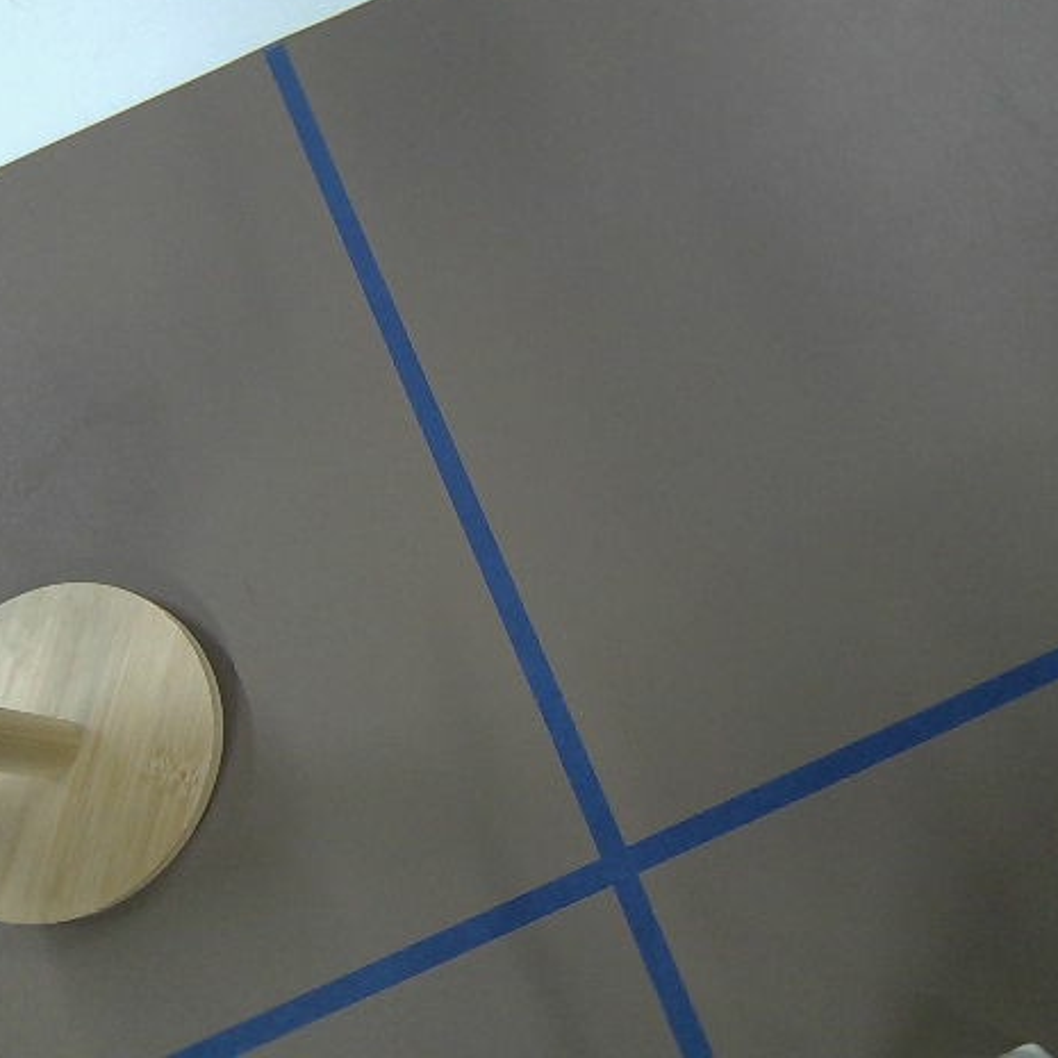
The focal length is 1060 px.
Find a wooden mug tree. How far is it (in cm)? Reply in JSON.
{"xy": [58, 745], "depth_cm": 39.0}
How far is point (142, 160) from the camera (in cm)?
49.5
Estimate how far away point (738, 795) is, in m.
0.39
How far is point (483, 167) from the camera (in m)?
0.47
